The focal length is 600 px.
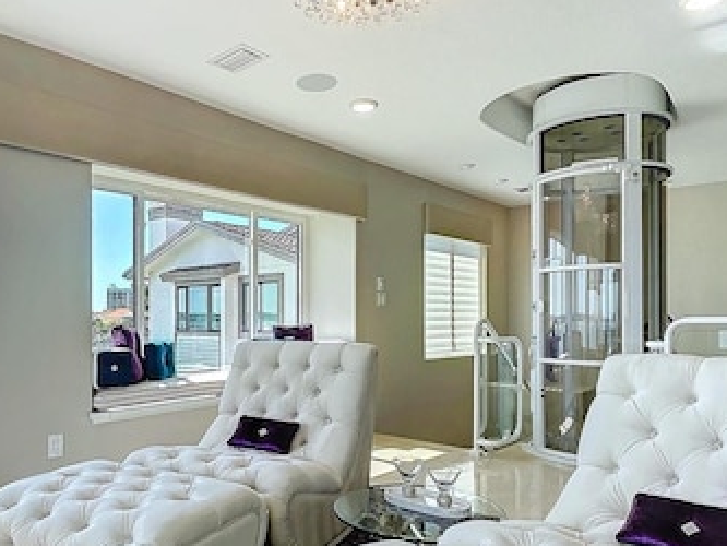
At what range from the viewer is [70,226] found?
10.5 feet

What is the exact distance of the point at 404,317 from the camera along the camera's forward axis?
5741 mm

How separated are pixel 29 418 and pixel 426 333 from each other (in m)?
3.98

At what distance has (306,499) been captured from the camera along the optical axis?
2194 millimetres

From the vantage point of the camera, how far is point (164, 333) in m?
4.17

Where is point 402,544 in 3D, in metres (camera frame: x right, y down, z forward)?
(0.09, 0.69, 1.49)

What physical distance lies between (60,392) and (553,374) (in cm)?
337

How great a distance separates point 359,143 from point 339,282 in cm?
118

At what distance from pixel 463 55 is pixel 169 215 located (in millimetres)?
2220

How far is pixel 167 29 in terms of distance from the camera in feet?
9.57

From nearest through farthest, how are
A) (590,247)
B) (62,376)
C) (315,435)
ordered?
(315,435)
(62,376)
(590,247)

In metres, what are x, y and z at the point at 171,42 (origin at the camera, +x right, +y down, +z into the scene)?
(-1.00, -1.17, 3.05)

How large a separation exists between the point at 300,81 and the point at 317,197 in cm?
128

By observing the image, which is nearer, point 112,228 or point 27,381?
point 27,381

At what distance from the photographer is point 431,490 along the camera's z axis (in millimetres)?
2315

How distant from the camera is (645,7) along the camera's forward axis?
293cm

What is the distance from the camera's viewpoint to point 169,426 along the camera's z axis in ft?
12.2

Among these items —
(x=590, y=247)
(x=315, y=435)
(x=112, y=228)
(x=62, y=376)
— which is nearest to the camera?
(x=315, y=435)

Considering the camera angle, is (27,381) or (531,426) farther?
(531,426)

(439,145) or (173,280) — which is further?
(439,145)

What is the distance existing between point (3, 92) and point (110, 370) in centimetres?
170

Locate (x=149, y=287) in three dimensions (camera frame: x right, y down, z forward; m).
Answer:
(-1.49, 0.11, 4.01)

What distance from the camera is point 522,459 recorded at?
14.7ft
